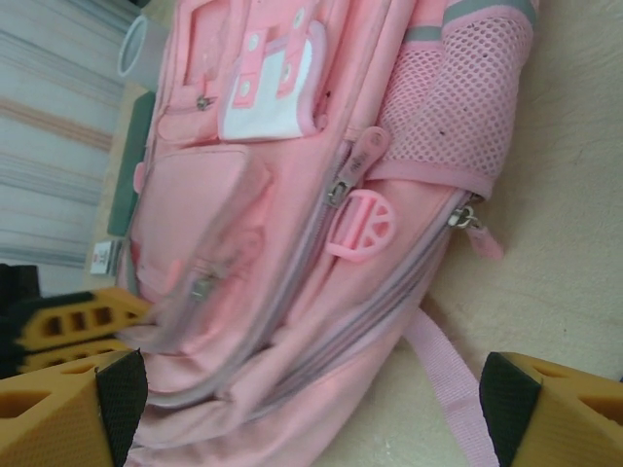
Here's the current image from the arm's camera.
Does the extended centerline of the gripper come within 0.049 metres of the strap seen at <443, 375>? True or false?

false

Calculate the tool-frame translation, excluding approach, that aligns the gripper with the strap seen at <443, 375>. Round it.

Go 0.06 metres to the right and 0.08 metres down.

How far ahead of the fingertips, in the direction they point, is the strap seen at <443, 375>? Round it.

That'd be 0.07 metres.

